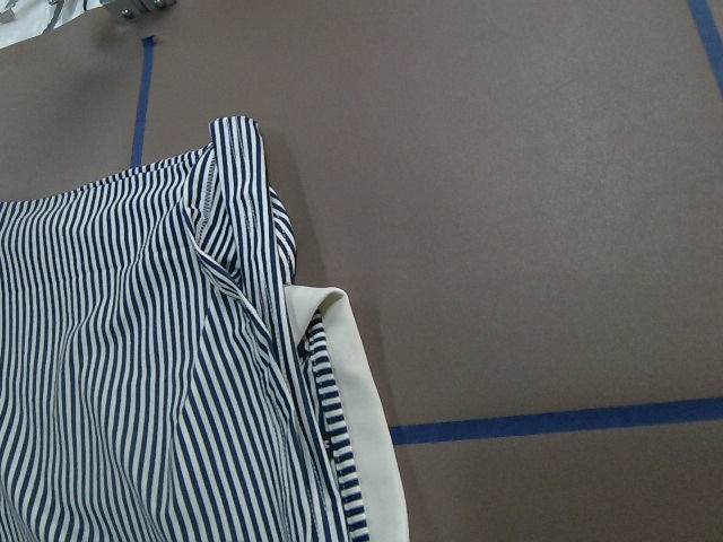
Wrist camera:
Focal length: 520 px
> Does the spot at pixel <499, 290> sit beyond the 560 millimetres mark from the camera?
no
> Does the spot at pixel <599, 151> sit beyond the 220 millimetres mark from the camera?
yes
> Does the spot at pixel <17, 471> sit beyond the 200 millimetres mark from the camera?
yes
